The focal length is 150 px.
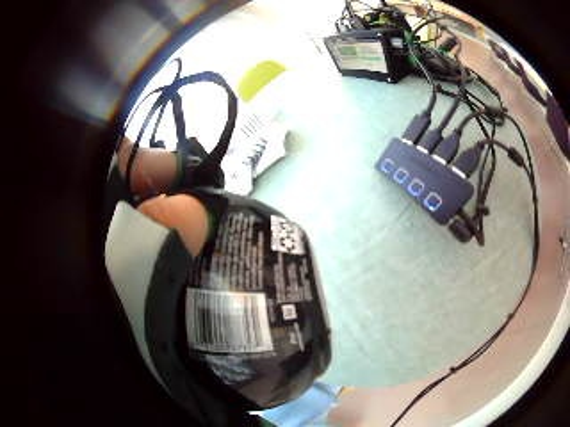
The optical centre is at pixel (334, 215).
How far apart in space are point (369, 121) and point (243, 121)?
9.93 inches

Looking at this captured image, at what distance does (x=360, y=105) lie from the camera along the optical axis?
0.586 ft

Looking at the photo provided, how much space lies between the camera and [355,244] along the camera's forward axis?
15.1 centimetres

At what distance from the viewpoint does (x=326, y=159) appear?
18.3 centimetres

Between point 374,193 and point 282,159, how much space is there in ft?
0.536

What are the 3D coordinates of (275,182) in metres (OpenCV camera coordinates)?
(-0.094, -0.053, 0.218)

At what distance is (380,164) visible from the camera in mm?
136

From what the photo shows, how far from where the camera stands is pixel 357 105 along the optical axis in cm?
18.1

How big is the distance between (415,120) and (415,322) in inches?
7.94

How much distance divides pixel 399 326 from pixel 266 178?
0.938ft

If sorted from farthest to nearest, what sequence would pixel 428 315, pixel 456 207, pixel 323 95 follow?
1. pixel 323 95
2. pixel 428 315
3. pixel 456 207

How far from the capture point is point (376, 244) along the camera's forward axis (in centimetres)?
14.2

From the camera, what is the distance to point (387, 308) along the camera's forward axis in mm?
126

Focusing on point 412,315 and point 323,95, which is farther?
point 323,95

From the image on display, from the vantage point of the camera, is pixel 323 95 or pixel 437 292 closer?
pixel 437 292

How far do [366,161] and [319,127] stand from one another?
0.105 metres

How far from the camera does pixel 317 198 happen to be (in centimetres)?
17.8

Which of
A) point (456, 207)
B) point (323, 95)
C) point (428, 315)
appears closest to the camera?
point (456, 207)

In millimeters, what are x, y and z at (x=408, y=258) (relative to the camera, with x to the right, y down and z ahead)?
(73, 43, 127)

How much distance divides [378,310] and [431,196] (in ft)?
0.405

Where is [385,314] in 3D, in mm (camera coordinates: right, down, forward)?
(54, 105, 125)

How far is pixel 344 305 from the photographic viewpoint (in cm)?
14.4

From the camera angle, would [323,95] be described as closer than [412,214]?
No
